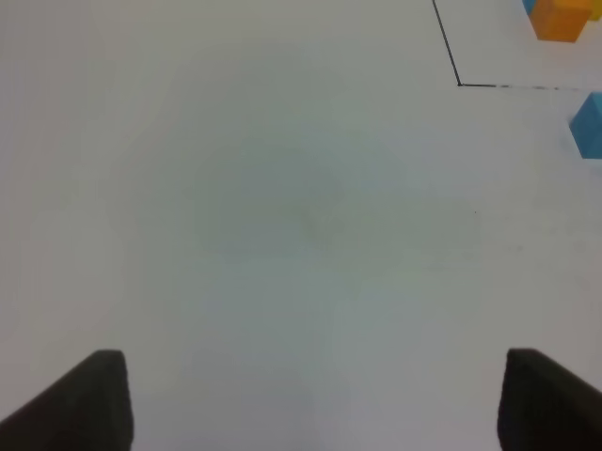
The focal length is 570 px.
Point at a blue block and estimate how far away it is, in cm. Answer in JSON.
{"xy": [586, 124], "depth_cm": 47.6}
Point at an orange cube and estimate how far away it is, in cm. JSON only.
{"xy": [557, 19], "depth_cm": 54.8}
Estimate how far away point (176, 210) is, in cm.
41.1
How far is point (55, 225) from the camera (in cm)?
39.5
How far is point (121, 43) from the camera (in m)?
0.501
